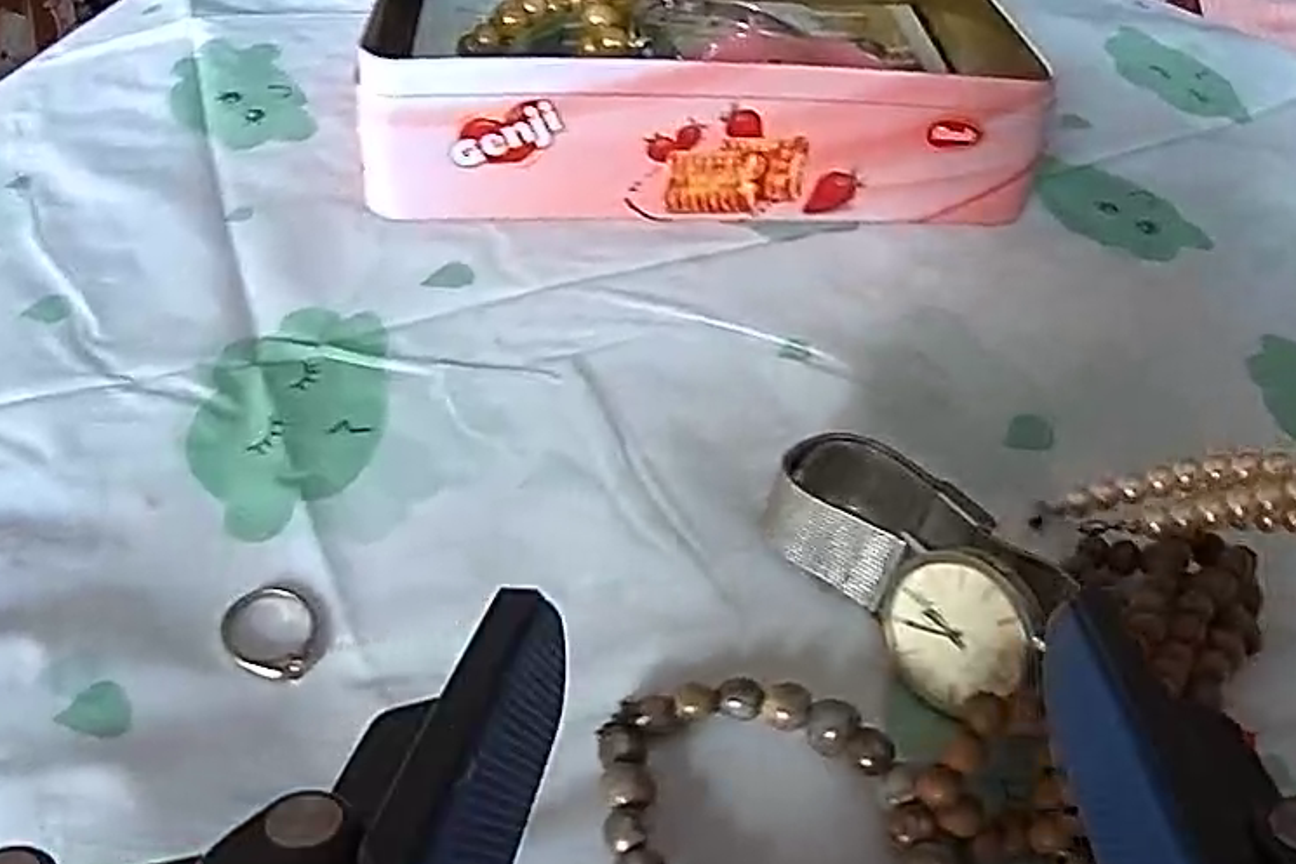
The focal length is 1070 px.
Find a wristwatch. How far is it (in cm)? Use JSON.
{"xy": [966, 609], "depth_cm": 18.0}
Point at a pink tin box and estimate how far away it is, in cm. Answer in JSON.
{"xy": [463, 138], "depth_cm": 27.0}
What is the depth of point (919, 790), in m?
0.166
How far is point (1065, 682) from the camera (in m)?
0.111
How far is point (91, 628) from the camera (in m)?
0.160
